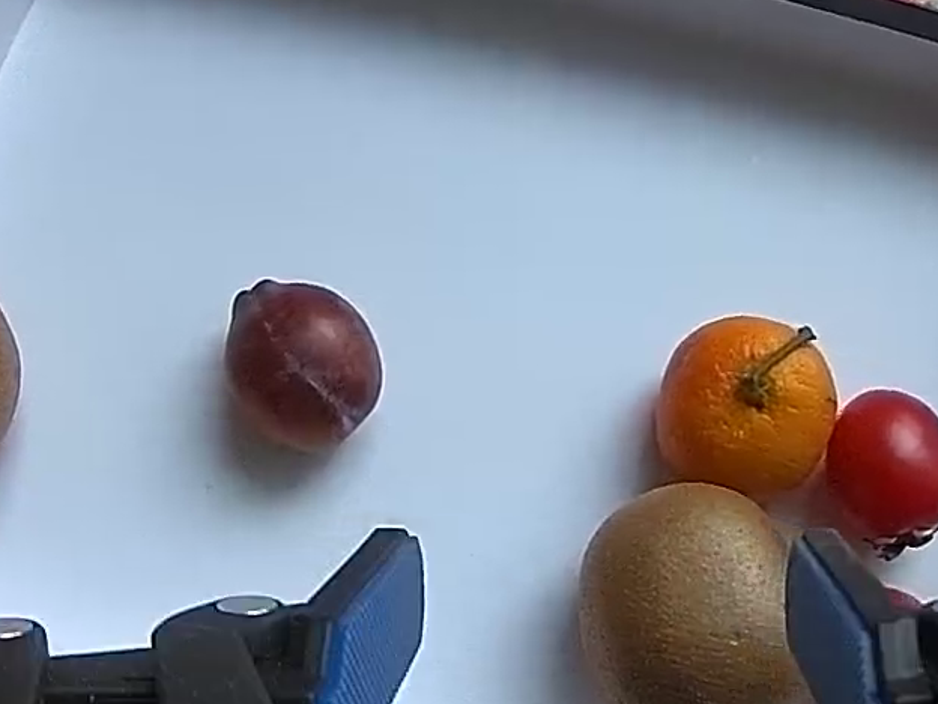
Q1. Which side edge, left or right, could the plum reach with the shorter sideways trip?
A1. left

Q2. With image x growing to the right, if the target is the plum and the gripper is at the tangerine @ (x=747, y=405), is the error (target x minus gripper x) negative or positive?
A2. negative

